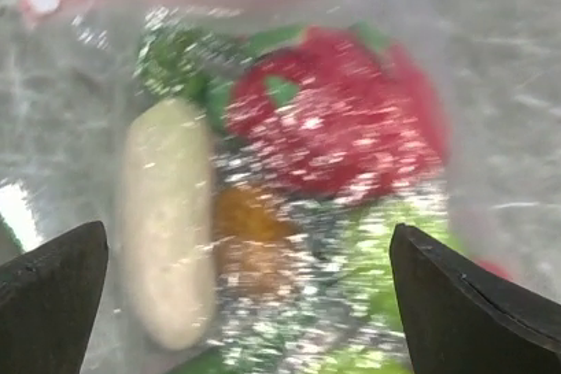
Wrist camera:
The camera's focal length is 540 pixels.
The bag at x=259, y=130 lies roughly 13.1 cm from the fingertips.
